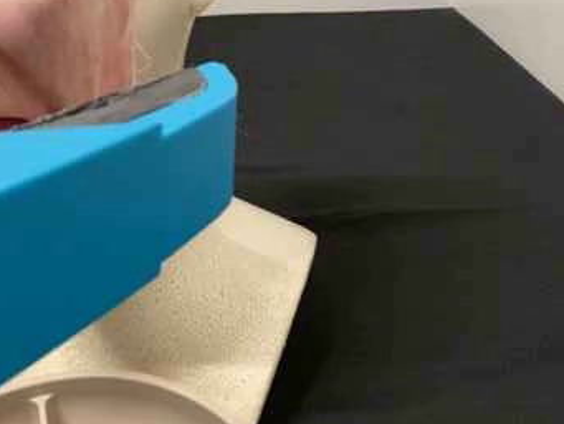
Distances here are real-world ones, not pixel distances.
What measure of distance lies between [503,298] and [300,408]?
0.511 ft

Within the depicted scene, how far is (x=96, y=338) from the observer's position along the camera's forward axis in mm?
339

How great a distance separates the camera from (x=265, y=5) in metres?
0.940

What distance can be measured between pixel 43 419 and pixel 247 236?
133 millimetres

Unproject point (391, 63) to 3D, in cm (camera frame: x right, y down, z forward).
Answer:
(11.8, -16.2, 77.6)

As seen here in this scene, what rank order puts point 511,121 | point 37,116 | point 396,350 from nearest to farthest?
point 37,116
point 396,350
point 511,121

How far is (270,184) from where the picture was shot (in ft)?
1.836

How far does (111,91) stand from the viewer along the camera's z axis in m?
0.258

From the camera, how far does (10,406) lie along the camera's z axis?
0.311 meters

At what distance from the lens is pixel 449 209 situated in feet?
1.747

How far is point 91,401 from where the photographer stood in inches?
12.68

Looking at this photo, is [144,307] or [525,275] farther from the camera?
[525,275]

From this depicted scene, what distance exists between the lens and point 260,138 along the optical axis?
62.6 centimetres

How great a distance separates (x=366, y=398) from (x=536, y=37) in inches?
20.09

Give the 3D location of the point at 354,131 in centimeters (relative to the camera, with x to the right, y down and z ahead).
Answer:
(6.5, -7.2, 64.0)

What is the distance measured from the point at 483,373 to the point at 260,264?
0.137 m

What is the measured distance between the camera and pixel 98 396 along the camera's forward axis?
32.2cm

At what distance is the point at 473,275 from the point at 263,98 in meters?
0.311

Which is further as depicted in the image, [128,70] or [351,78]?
[351,78]

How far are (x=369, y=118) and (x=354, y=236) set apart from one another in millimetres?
196

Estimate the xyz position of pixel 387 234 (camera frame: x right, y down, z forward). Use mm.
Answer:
(74, 16, 502)

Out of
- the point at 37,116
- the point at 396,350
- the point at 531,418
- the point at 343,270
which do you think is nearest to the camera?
the point at 37,116

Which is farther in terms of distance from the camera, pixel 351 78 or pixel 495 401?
pixel 351 78
